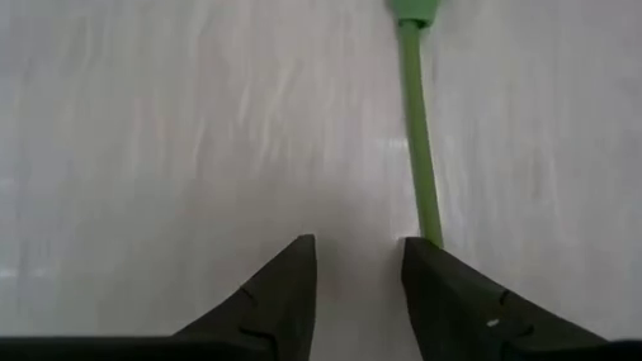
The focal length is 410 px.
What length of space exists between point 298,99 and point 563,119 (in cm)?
6.9

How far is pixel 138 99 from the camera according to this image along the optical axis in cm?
11.1

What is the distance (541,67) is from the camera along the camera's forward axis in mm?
107

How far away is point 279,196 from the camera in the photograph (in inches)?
4.19

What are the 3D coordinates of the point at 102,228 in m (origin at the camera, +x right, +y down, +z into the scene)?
(-0.058, 0.013, 0.109)

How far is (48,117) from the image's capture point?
11.4 centimetres

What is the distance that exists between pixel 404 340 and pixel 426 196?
3.6 centimetres

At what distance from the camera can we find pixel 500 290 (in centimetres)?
7.4

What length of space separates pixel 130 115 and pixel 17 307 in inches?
2.27

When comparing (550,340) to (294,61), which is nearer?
(550,340)

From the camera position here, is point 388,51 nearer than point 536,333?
No

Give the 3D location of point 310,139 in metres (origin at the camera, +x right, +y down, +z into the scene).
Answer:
(-0.003, -0.011, 0.109)

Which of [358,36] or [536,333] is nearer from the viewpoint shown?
[536,333]

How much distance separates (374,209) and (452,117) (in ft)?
0.104

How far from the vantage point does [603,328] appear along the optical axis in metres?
0.097

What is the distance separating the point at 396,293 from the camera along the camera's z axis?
0.331 ft

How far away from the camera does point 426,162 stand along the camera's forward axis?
105 millimetres

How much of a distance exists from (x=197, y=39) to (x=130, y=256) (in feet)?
0.199

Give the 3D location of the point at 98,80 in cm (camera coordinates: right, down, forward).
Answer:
(-6.1, -2.8, 11.3)

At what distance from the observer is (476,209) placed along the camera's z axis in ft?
0.334

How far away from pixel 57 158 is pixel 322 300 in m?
0.081
